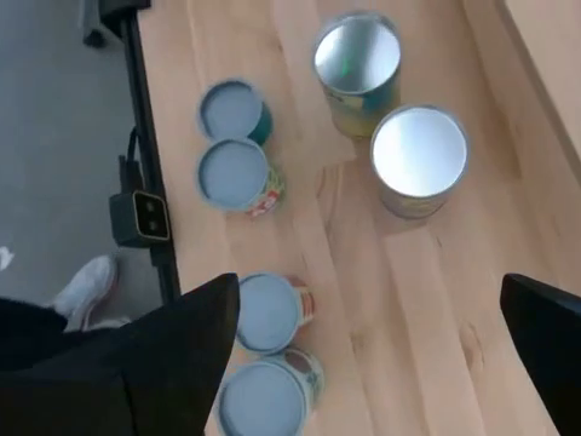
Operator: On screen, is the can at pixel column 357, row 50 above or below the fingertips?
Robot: above
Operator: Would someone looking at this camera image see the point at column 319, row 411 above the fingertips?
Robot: nope
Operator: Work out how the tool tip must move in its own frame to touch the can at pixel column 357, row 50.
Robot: right by 3mm; up by 72mm; forward by 219mm
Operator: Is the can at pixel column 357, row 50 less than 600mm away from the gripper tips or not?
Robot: yep
